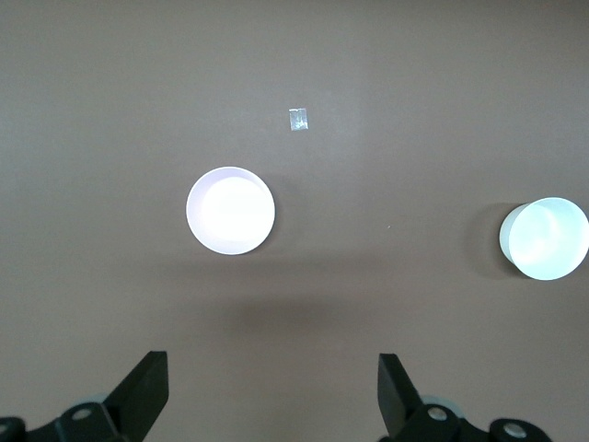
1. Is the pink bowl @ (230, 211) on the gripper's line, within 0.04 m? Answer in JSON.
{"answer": false}
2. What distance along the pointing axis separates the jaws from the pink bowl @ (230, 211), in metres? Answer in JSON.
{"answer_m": 0.366}
